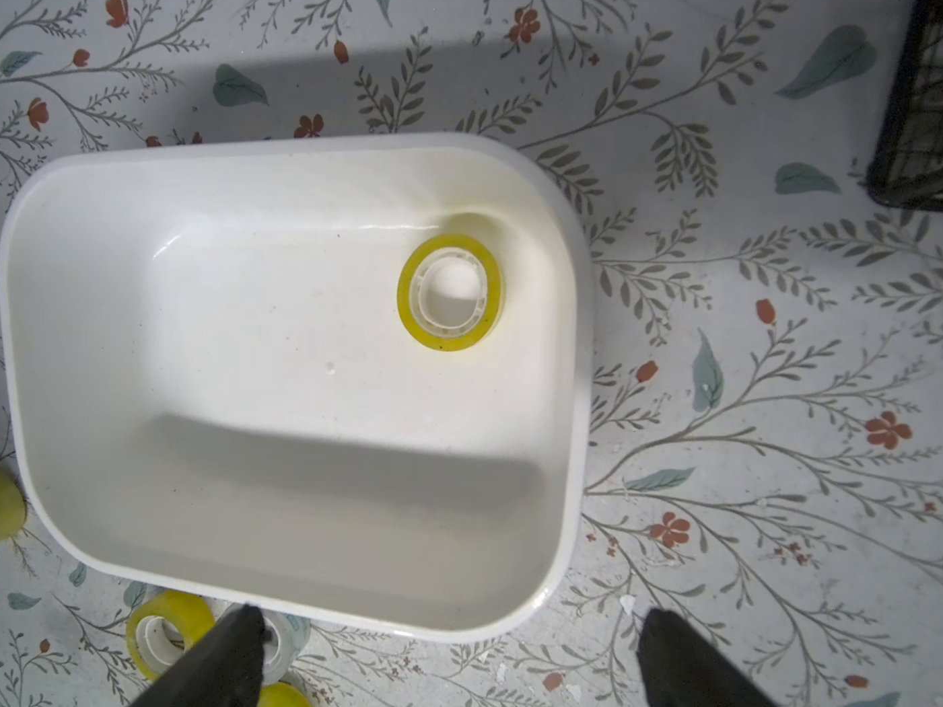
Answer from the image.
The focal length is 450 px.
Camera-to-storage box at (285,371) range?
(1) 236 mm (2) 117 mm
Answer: 1
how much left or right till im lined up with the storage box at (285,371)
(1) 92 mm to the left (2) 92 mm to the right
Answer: 1
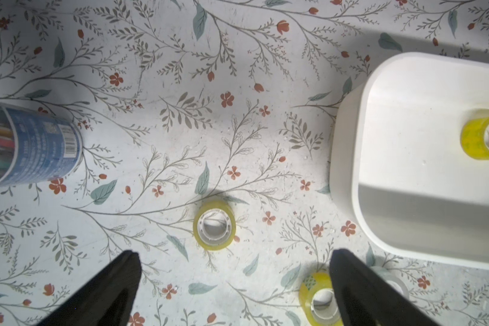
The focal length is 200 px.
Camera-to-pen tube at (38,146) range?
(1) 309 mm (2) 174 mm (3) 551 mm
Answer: 2
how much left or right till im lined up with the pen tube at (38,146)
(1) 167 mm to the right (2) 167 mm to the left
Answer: 2
